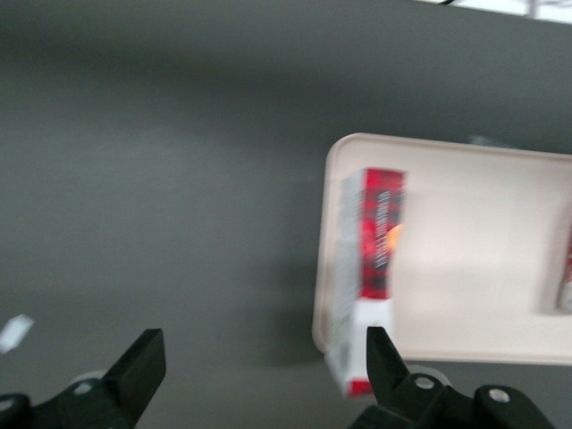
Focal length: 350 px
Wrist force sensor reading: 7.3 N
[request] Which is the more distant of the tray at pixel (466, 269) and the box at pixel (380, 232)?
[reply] The tray
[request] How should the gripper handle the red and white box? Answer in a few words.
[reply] Grip gently to avoid crushing it.
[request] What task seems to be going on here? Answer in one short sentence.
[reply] The gripper seems to be picking up a red and white box from a tray or placing it there.
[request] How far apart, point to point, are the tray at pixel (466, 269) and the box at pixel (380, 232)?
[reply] About 18.2cm
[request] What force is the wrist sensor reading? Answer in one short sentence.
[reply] The wrist force sensor reads 7.3 N.
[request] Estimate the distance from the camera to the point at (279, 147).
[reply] About 40.9cm
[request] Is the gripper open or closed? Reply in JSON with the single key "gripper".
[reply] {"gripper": "open"}
